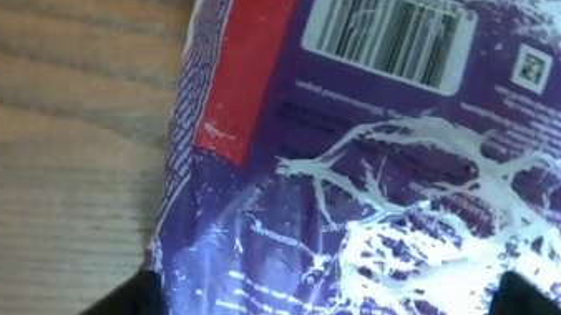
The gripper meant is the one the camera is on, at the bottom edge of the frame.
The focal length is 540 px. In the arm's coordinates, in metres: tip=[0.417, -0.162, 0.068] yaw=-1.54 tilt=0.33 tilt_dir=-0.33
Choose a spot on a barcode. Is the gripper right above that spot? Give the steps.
Barcode: pixel (392, 27)
Going straight down, the gripper lands at: (313, 270)
Error right in the picture ≈ 0.015 m
Error up in the picture ≈ 0.049 m
Picture right, in the arm's axes = (cos(yaw), sin(yaw)) = (cos(-1.54), sin(-1.54)) = (0.031, -1.000)
Picture up, in the arm's axes = (-sin(yaw), cos(yaw)) = (1.000, 0.031)
Move = error right × picture right + error up × picture up = 0.015 × (0.031, -1.000) + 0.049 × (1.000, 0.031) = (0.049, -0.013) m
Goal = tip + move = (0.417, -0.162) + (0.049, -0.013) = (0.466, -0.175) m
Distance to move = √(0.049² + (-0.013)²) = 0.051 m
Lined up (within 0.02 m)? 0.051 ≥ 0.02, so no
